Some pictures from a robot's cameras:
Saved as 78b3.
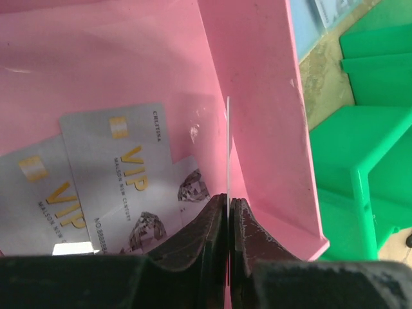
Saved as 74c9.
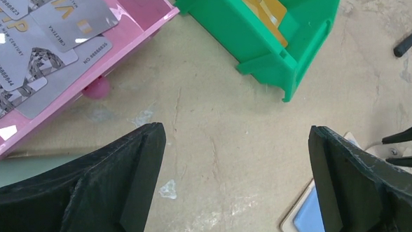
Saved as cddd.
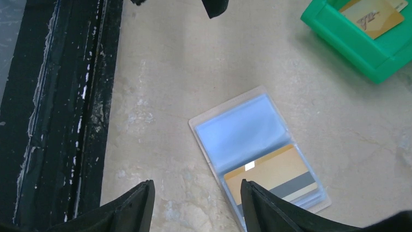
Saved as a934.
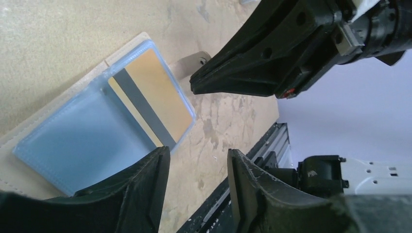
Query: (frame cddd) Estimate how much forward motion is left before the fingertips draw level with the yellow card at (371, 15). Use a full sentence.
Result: Along the tool axis, the yellow card at (371, 15) sits beyond the tool tip by 243mm.
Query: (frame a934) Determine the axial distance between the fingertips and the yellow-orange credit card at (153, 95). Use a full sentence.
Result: The remaining forward travel before the fingers are even with the yellow-orange credit card at (153, 95) is 57mm.
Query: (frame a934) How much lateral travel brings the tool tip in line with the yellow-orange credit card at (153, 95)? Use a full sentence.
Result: With respect to the gripper tips, the lateral displacement of the yellow-orange credit card at (153, 95) is 41mm left.
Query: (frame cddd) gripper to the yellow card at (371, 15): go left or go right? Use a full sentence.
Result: For alignment with the yellow card at (371, 15), the direction of travel is right.
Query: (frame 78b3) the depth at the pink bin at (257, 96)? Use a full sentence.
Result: The depth at the pink bin at (257, 96) is 164mm.
